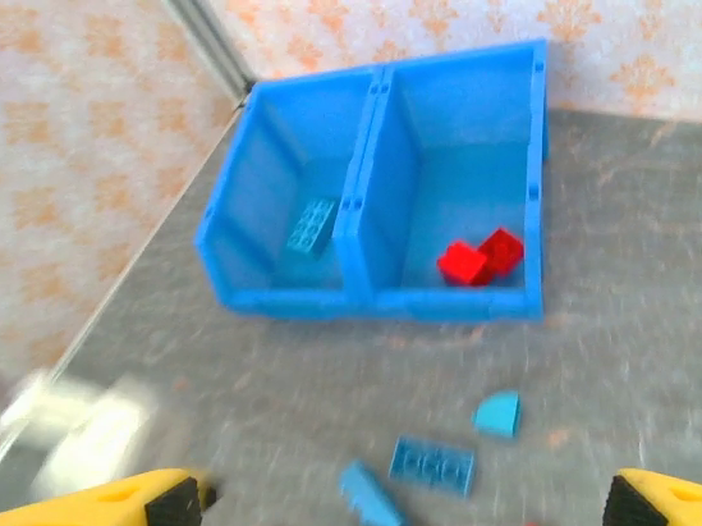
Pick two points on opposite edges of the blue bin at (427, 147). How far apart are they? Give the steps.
Physical span ≈ 24.6 cm
Opposite edges: (372, 67), (372, 316)
Apparent span = 316 - 67 = 249 px
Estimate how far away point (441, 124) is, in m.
0.535
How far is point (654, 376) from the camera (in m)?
0.394
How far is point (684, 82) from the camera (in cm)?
46.8
